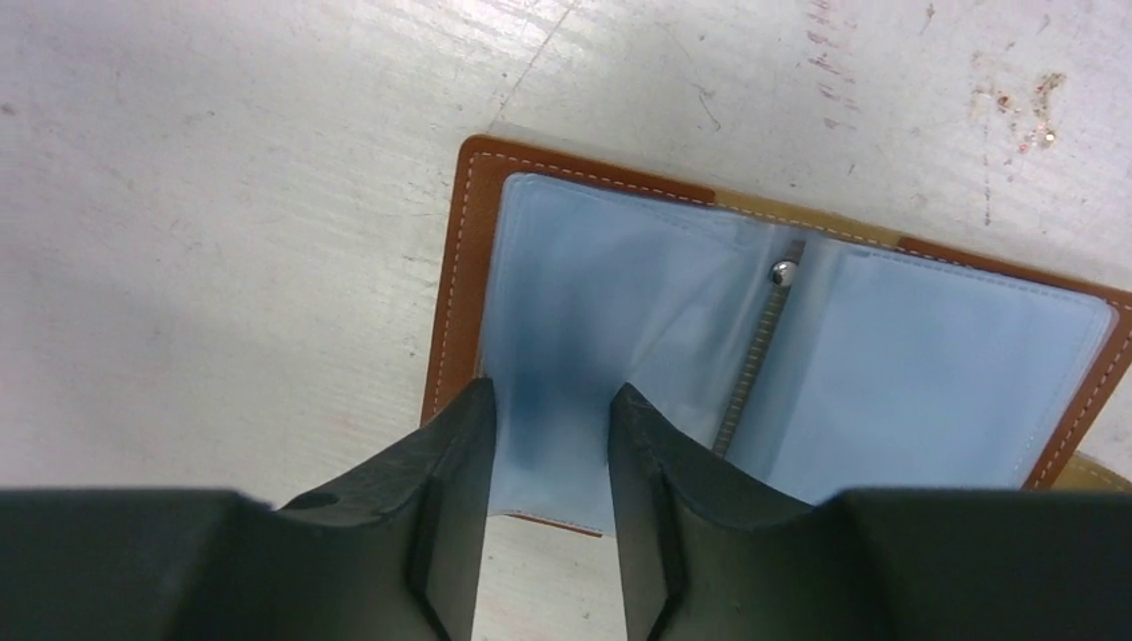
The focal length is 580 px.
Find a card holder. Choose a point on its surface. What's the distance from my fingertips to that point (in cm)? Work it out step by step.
Where the fingertips would meet: pixel (549, 390), depth: about 14.9 cm
Card holder: pixel (929, 359), depth: about 13.4 cm
Ahead = object depth - fingertip depth = 13.4 - 14.9 = -1.5 cm
Right of the fingertips: about 8.9 cm
Down from the fingertips: about -0.9 cm
Total distance = sqrt(ahead^2 + right^2 + down^2) = sqrt((-1.5)^2 + 8.9^2 + (-0.9)^2) = 9.1 cm
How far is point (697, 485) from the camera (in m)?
0.079
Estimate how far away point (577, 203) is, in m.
0.133
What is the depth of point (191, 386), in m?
0.166
